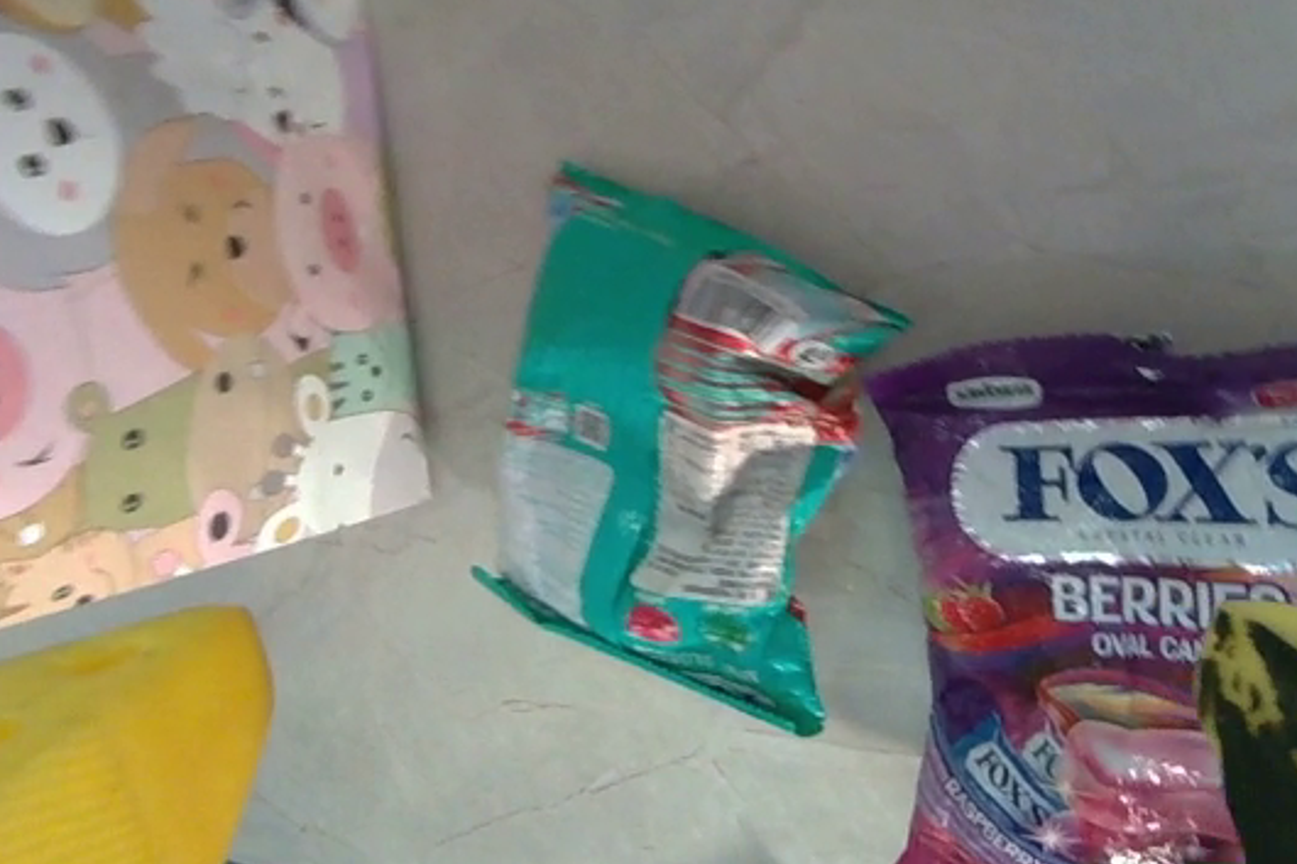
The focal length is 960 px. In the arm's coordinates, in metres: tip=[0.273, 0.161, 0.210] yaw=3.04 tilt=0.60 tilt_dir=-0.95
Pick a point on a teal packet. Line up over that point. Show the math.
Teal packet: pixel (669, 476)
Where the gripper would land: (1003, 409)
Offset right in the picture ~ -0.089 m
Offset up in the picture ~ -0.021 m
Picture right, in the arm's axes = (cos(yaw), sin(yaw)) = (cos(3.04), sin(3.04)) = (-0.995, 0.101)
Picture up, in the arm's axes = (-sin(yaw), cos(yaw)) = (-0.101, -0.995)
Move = offset right * picture right + offset up * picture up = -0.089 * (-0.995, 0.101) + (-0.021) * (-0.101, -0.995) = (0.091, 0.012) m
New position = tip + move = (0.273, 0.161) + (0.091, 0.012) = (0.364, 0.173) m
Distance to move = sqrt(0.091**2 + 0.012**2) = 0.092 m
Already lined up (within 0.02 m)? 0.092 >= 0.02, so no
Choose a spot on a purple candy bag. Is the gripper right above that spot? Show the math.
Purple candy bag: pixel (1168, 583)
Where the gripper would land: (1003, 409)
Offset right in the picture ~ 0.039 m
Offset up in the picture ~ -0.039 m
Picture right, in the arm's axes = (cos(yaw), sin(yaw)) = (cos(3.04), sin(3.04)) = (-0.995, 0.101)
Picture up, in the arm's axes = (-sin(yaw), cos(yaw)) = (-0.101, -0.995)
Move = offset right * picture right + offset up * picture up = 0.039 * (-0.995, 0.101) + (-0.039) * (-0.101, -0.995) = (-0.035, 0.043) m
New position = tip + move = (0.273, 0.161) + (-0.035, 0.043) = (0.238, 0.204) m
Distance to move = sqrt((-0.035)**2 + 0.043**2) = 0.055 m
Lined up (within 0.02 m)? 0.055 >= 0.02, so no
